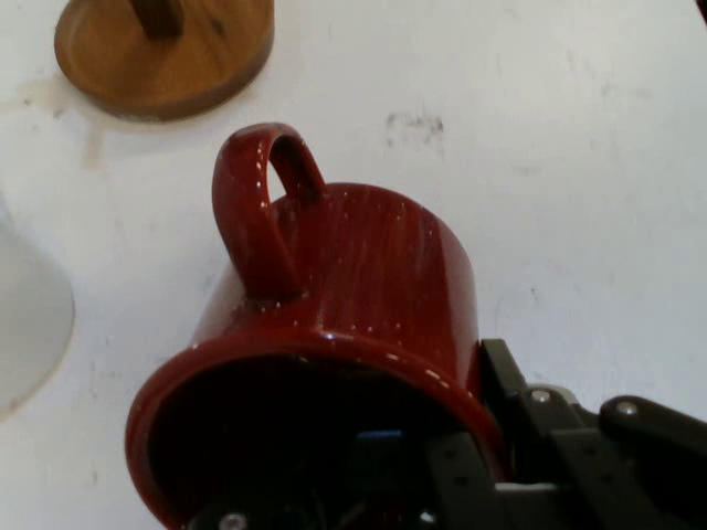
Quick one: point [177, 73] or the red mug seen at [331, 331], which is farther out from the camera? Return JSON.
=> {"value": "point [177, 73]"}
The red mug seen at [331, 331] and point [74, 216]: distance (inches)? Round it. Return JSON.
=> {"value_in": 13}
I want to know how far point [594, 210] is from the camera. Answer in inches. Round it. Return JSON.
=> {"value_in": 14}
From this vantage point, how far off is point [74, 216] (inches)? Round it. Return JSON.
=> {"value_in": 16}
Could you estimate how far point [633, 94] is from the camera (inches)? Round it. Return JSON.
=> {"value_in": 15}
Point [63, 23] closer than 30 inches to the lens? Return JSON.
=> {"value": true}
Estimate the distance from the camera to point [474, 76]. Answer in inches. Round it. Return JSON.
=> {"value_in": 16}
How far does point [535, 97] lie from the point of view of this shot (inches)? Round it. Return JSON.
=> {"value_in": 16}
